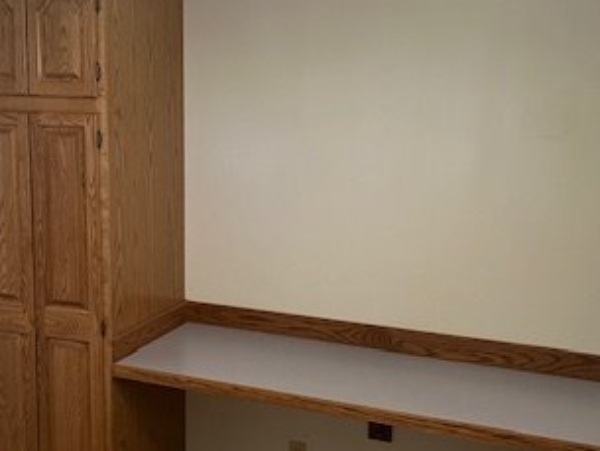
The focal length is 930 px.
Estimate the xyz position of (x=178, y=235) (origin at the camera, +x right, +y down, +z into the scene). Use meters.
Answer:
(-0.50, 0.04, 3.74)

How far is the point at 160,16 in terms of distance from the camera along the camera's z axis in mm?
3483

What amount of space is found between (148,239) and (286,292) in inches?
23.2

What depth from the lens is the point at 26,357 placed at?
3.43 metres

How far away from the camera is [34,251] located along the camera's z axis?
3.35 m

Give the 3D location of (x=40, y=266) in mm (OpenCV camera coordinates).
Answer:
(-961, 154, 3352)

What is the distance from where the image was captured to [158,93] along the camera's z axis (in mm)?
3510

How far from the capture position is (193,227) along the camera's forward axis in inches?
149

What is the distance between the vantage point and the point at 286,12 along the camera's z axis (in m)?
3.50

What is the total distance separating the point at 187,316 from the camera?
12.6 feet

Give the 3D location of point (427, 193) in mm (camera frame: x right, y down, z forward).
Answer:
(455, -116, 3418)

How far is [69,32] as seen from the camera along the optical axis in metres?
3.15

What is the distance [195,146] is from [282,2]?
67cm

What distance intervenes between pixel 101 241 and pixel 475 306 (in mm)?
1360

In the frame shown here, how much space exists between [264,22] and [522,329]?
57.7 inches

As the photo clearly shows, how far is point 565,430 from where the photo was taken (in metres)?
2.92

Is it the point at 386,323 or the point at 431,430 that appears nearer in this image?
the point at 431,430

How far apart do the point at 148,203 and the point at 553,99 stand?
4.90 feet

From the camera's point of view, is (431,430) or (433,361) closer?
(431,430)

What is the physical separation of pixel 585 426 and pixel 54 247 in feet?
6.14
